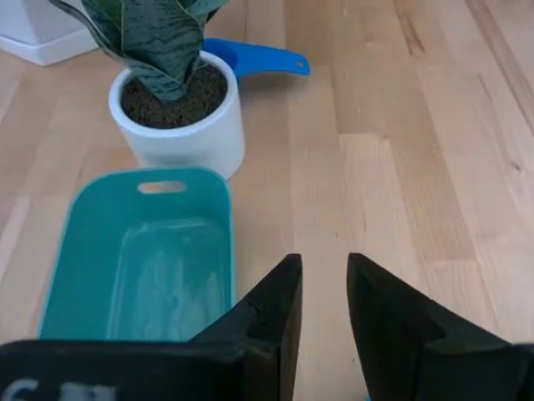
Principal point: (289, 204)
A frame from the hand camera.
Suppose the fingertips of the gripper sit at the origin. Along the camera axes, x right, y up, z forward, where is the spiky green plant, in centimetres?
(-8.9, 11.4, 8.8)
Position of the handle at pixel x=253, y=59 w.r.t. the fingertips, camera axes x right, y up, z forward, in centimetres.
(-4.6, 16.2, 24.5)
